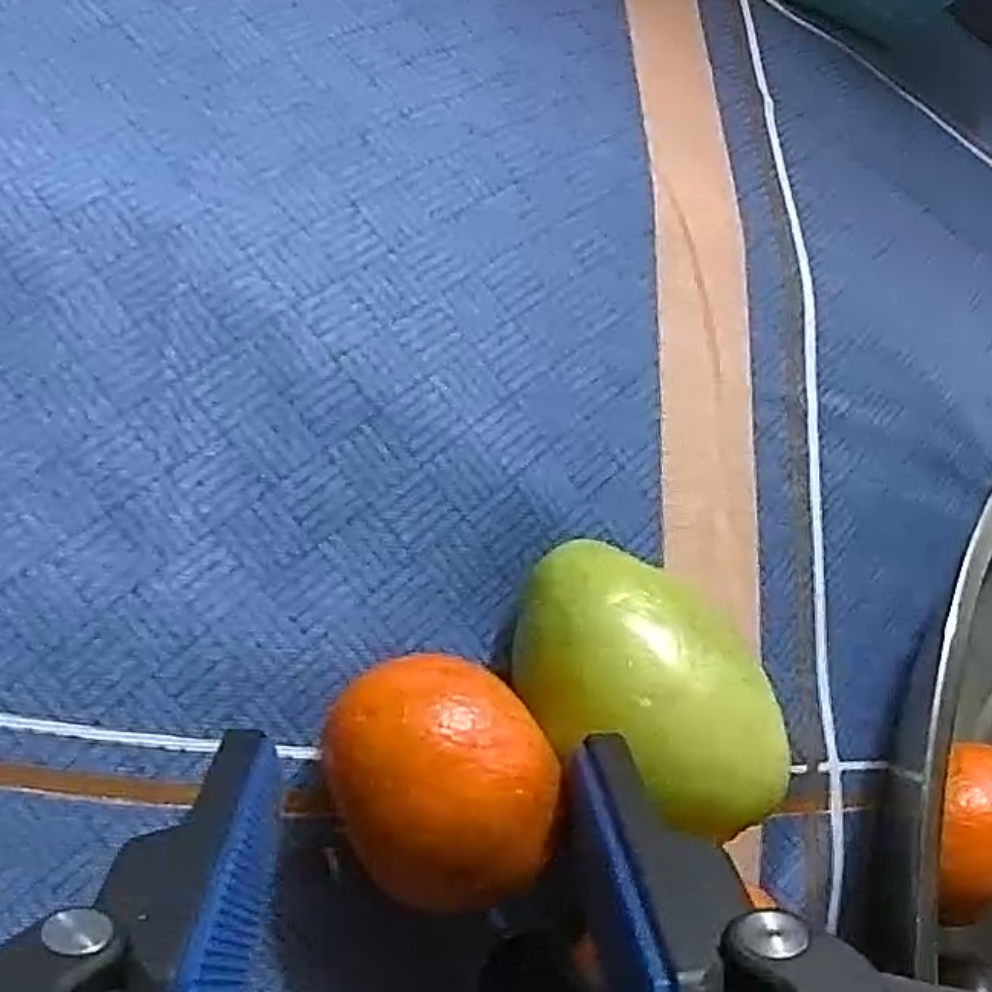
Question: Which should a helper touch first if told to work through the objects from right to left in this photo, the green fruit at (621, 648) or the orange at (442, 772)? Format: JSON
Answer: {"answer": "the green fruit"}

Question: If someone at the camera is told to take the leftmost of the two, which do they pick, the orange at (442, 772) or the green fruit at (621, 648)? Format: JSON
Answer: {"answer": "the orange"}

